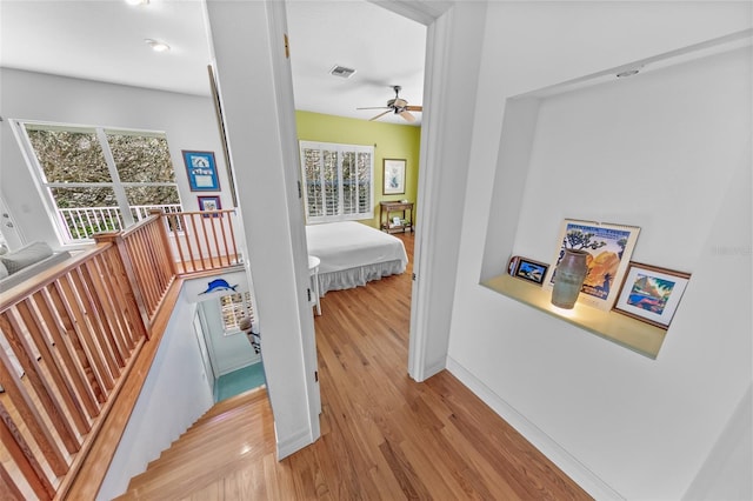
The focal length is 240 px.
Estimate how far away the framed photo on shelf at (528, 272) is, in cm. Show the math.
Endpoints: (514, 264), (547, 273)
True size ≈ 21.7 cm
Size in pixels = √((547 − 514)² + (273 − 264)²) = 34 px
Distance from the camera = focal length × true size ÷ size in pixels = 240 × 21.7 ÷ 34 = 153.2 cm
